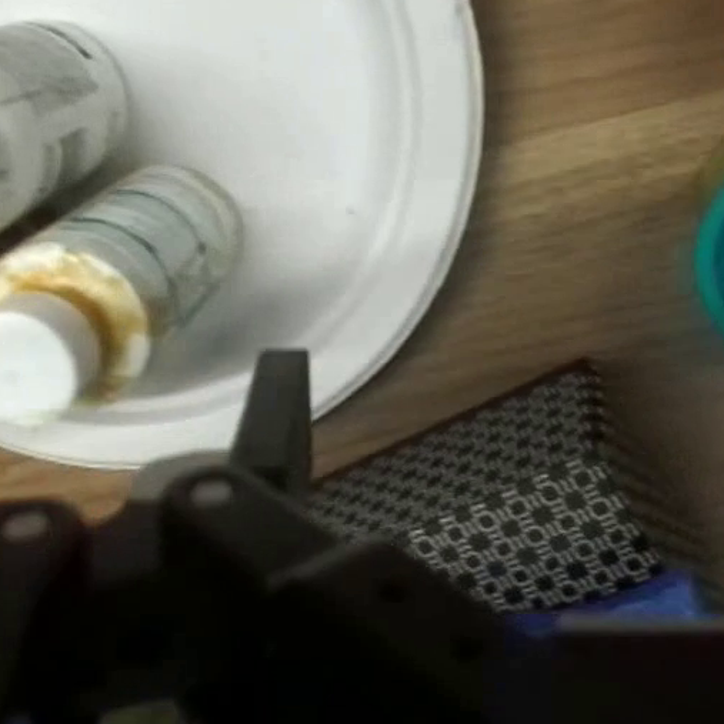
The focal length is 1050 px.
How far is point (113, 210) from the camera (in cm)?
25.5
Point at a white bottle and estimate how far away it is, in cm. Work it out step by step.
Pixel: (96, 289)
Edges: (53, 225), (143, 367)
Span in the image = sqrt((143 - 53)^2 + (367 - 225)^2) = 168 px
Actual span ≈ 3.8 cm
Distance from the camera = focal length * actual span / span in the image = 1050 * 3.8 / 168 = 23.8 cm
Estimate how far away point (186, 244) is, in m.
0.26
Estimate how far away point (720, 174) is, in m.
0.24
